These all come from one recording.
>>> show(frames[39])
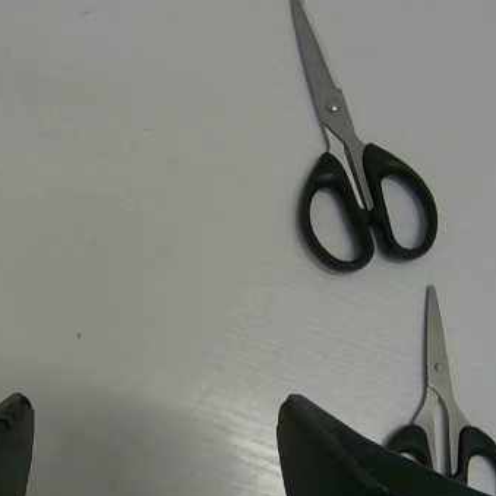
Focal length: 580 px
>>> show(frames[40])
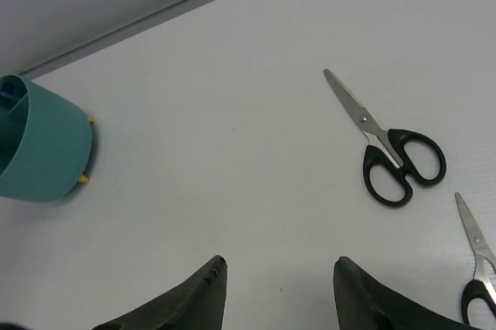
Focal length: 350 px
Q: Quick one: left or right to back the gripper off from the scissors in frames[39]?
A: Left
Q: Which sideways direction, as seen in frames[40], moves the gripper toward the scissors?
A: Right
